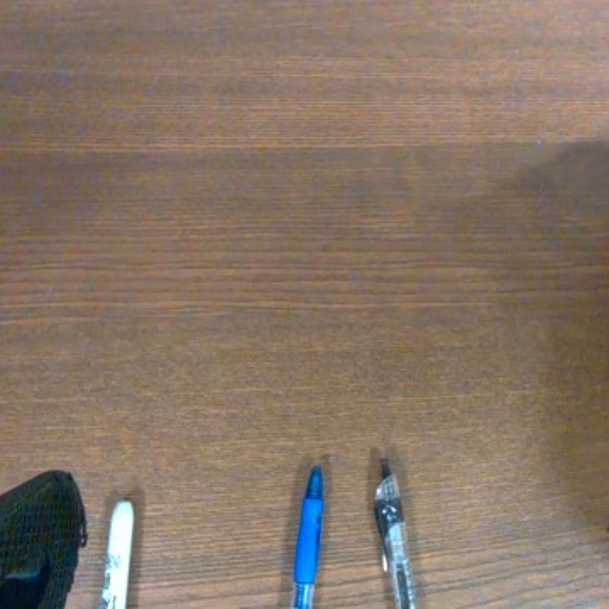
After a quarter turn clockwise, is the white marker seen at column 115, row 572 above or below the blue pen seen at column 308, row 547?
above
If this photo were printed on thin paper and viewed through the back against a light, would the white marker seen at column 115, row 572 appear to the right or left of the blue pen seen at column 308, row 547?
right
